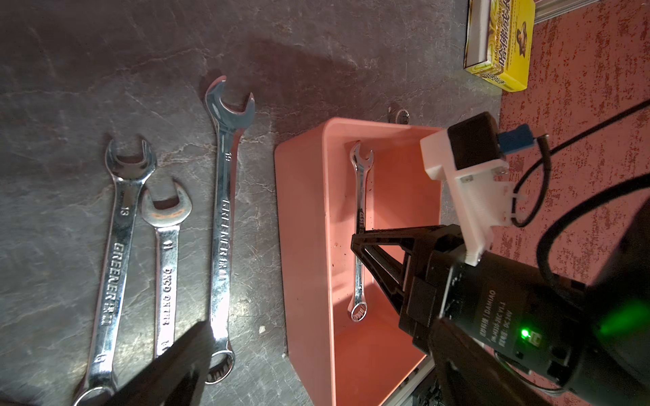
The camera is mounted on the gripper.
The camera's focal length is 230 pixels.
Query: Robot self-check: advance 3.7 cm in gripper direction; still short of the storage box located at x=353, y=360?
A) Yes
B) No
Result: A
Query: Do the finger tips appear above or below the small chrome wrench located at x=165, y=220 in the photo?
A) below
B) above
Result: A
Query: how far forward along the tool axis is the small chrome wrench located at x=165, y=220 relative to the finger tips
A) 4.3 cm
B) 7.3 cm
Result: B
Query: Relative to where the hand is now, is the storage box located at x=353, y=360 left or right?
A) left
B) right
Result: B
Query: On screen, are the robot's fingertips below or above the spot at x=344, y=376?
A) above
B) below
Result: A
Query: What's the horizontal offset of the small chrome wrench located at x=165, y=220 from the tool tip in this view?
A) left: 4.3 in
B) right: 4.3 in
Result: A
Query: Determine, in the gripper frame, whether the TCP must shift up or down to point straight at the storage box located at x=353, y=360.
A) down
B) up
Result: A
